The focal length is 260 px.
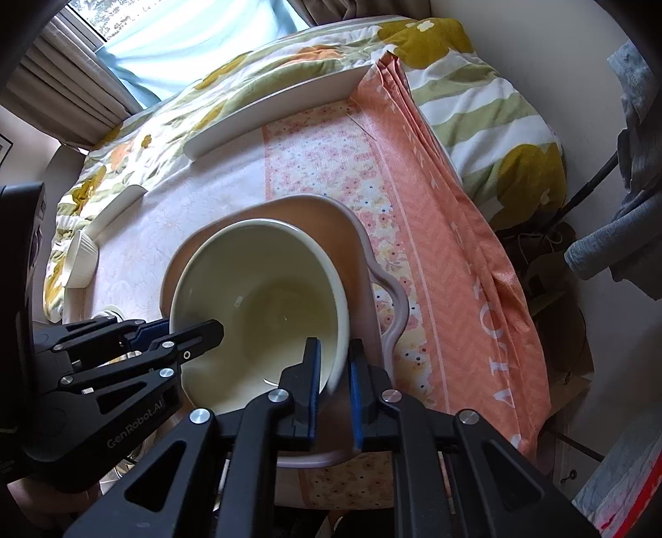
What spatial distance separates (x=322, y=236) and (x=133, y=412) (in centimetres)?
12.2

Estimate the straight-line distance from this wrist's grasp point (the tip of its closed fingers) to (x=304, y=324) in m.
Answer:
0.035

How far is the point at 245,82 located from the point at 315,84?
2.281 feet

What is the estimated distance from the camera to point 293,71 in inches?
18.46

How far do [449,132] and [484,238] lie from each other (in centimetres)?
38.2

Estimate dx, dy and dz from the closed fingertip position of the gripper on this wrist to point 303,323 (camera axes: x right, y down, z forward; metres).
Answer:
(-0.018, -0.010, 0.029)

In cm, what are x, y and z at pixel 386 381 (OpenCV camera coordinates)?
(2.1, 3.7, 8.9)

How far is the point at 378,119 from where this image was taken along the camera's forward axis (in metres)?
0.212

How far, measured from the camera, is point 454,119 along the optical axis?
1.255 feet

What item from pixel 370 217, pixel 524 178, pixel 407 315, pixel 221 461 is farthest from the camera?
pixel 524 178

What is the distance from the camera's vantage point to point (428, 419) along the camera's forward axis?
0.218 ft

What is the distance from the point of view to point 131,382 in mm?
75

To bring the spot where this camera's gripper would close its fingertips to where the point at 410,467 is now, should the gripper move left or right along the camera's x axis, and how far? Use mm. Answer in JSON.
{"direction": "right", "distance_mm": 19}

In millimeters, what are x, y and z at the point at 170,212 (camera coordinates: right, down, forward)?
(-208, -91, 272)

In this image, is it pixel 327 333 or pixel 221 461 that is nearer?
pixel 221 461

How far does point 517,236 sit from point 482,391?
1.768 ft

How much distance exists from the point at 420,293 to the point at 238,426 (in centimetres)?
14.0

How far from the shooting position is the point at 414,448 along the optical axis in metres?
0.055

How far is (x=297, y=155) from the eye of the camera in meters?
0.233

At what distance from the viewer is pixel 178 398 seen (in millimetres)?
88

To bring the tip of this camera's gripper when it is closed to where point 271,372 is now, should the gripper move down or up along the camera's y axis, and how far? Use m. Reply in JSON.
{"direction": "down", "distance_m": 0.024}

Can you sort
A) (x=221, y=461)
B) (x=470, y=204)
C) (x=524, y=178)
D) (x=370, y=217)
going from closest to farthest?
(x=221, y=461) < (x=470, y=204) < (x=370, y=217) < (x=524, y=178)

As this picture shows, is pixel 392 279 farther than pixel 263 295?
No

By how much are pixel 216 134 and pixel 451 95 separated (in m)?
0.486

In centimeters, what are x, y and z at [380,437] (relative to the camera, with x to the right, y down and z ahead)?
(1.5, 4.7, 6.5)

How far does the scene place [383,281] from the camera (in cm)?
11.3

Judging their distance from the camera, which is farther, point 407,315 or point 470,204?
point 470,204
